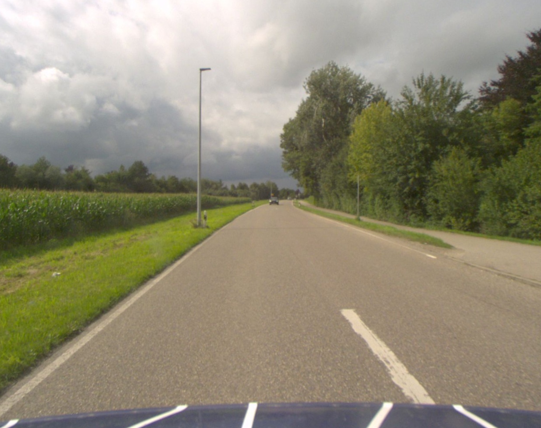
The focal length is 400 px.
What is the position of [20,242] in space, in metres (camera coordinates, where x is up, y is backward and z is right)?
(-1.00, -13.79, -8.87)

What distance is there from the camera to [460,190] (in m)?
21.6

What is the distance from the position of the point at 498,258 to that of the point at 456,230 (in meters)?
12.2

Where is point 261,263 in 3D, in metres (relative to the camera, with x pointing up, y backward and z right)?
(-1.20, -9.81, -0.24)

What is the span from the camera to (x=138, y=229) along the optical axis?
2148 centimetres

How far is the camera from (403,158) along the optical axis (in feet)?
81.5

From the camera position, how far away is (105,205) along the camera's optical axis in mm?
21330

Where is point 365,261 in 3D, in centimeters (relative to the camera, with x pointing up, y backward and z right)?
(-116, -999, 233)

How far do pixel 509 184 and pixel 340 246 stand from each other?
9.66 meters

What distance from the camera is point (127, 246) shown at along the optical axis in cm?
1532

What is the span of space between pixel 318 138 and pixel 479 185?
36497 millimetres

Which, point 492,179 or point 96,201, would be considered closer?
point 492,179

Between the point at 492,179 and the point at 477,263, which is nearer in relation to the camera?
the point at 477,263

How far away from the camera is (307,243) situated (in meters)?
13.7

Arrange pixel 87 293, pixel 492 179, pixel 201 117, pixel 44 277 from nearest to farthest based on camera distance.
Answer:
pixel 87 293 → pixel 44 277 → pixel 492 179 → pixel 201 117

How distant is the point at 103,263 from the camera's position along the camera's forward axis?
35.3 feet

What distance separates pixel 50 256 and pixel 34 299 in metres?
6.01

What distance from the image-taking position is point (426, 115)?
24849mm

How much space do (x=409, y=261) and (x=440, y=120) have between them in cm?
1845

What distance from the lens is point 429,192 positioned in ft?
79.7

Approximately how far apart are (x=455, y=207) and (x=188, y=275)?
17.6 meters

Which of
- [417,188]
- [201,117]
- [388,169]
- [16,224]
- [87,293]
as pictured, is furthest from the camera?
[388,169]
